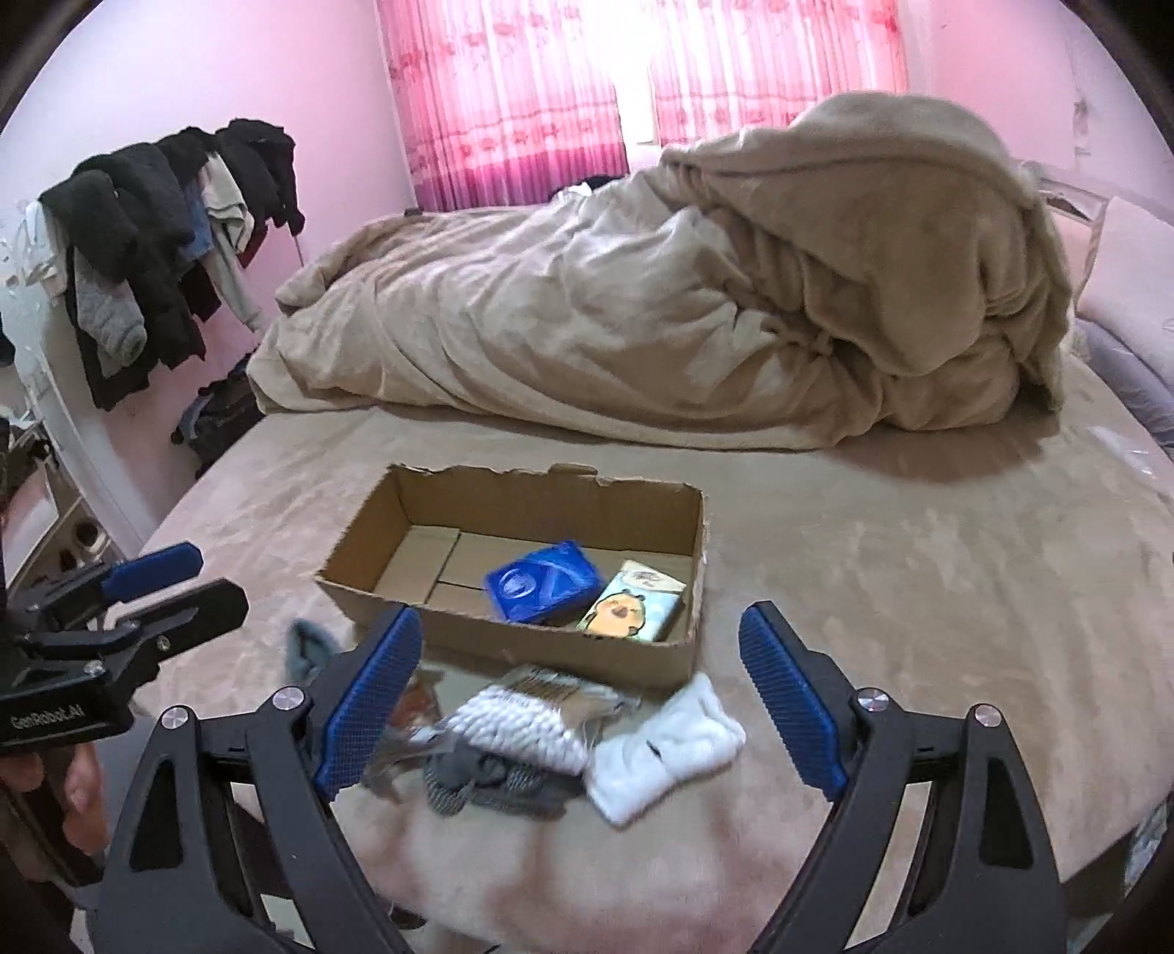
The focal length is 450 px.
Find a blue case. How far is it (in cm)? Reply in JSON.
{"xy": [541, 582], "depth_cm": 30.2}
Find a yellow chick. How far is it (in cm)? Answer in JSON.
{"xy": [635, 604], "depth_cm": 27.5}
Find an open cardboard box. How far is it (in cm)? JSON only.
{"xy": [558, 646], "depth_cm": 23.8}
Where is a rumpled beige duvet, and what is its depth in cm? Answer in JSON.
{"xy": [661, 308], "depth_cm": 39.2}
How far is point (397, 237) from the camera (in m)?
0.728
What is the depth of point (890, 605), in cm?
27.3
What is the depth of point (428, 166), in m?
2.272
